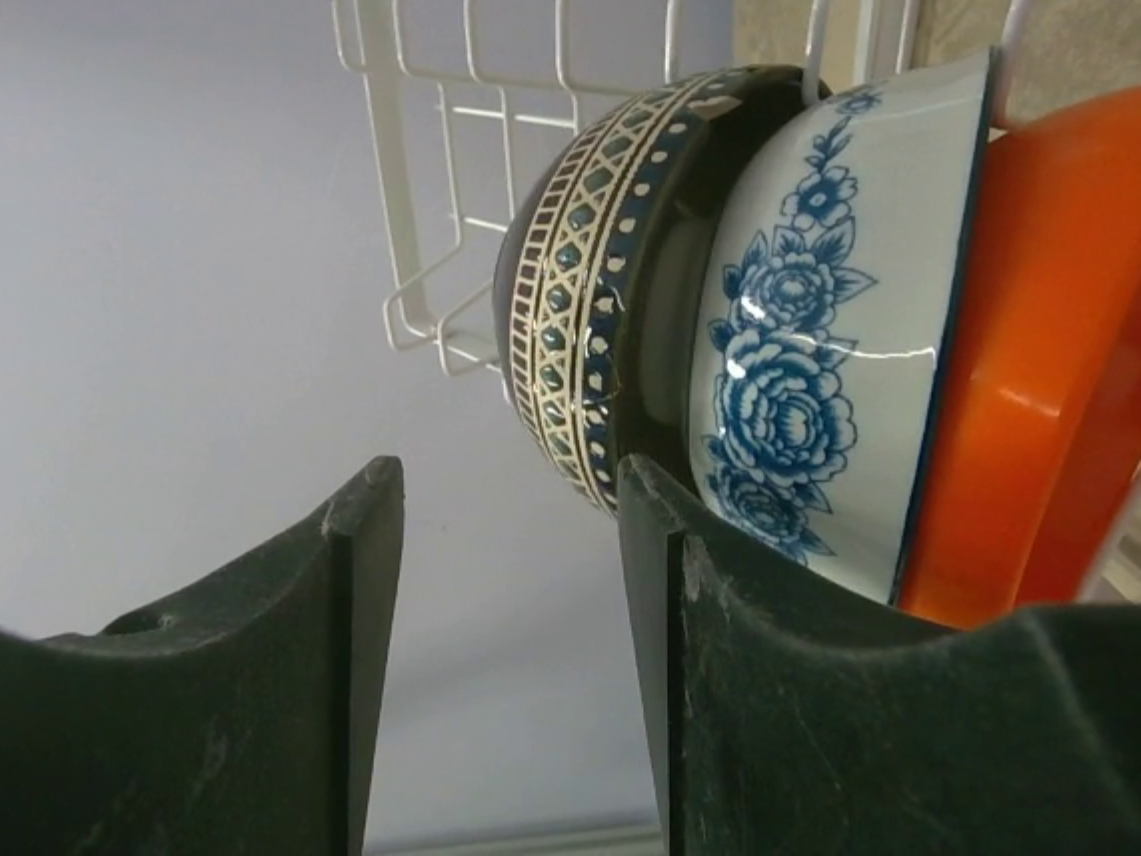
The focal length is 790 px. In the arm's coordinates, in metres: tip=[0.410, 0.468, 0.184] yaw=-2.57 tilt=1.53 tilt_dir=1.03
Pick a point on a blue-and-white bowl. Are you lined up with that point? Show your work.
Blue-and-white bowl: at (836, 255)
Spot straight below the gripper: (594, 465)
Error right in the image ≈ -0.026 m (as if seen from straight overhead; perspective puts the point's pixel right of the landing spot)
Error up in the image ≈ 0.036 m
Image right, in the arm's axes = (cos(yaw), sin(yaw)) = (cos(-2.57), sin(-2.57)) = (-0.841, -0.541)
Image up, in the arm's axes = (-sin(yaw), cos(yaw)) = (0.541, -0.841)
Move = error right × image right + error up × image up = -0.026 × (-0.841, -0.541) + 0.036 × (0.541, -0.841) = (0.041, -0.016) m
Goal = tip + move = (0.410, 0.468) + (0.041, -0.016) = (0.451, 0.452) m
Distance to move = √(0.041² + (-0.016)²) = 0.044 m
Lined up (within 0.02 m)? 0.044 ≥ 0.02, so no
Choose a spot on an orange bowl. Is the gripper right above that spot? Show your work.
Orange bowl: at (1036, 451)
Spot straight below the gripper: (594, 465)
Error right in the image ≈ 0.007 m
Error up in the image ≈ 0.048 m
Image right, in the arm's axes = (cos(yaw), sin(yaw)) = (cos(-2.57), sin(-2.57)) = (-0.841, -0.541)
Image up, in the arm's axes = (-sin(yaw), cos(yaw)) = (0.541, -0.841)
Move = error right × image right + error up × image up = 0.007 × (-0.841, -0.541) + 0.048 × (0.541, -0.841) = (0.020, -0.044) m
Goal = tip + move = (0.410, 0.468) + (0.020, -0.044) = (0.430, 0.424) m
Distance to move = √(0.020² + (-0.044)²) = 0.048 m
Lined up (within 0.02 m)? 0.048 ≥ 0.02, so no
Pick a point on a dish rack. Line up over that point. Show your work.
Dish rack: at (374, 27)
Spot straight below the gripper: (594, 465)
Error right in the image ≈ -0.191 m
Error up in the image ≈ -0.122 m (as if seen from straight overhead; perspective puts the point's pixel above the landing spot)
Image right, in the arm's axes = (cos(yaw), sin(yaw)) = (cos(-2.57), sin(-2.57)) = (-0.841, -0.541)
Image up, in the arm's axes = (-sin(yaw), cos(yaw)) = (0.541, -0.841)
Move = error right × image right + error up × image up = -0.191 × (-0.841, -0.541) + (-0.122) × (0.541, -0.841) = (0.095, 0.206) m
Goal = tip + move = (0.410, 0.468) + (0.095, 0.206) = (0.505, 0.674) m
Distance to move = √(0.095² + 0.206²) = 0.227 m
Lined up already (within 0.02 m)? 0.227 ≥ 0.02, so no
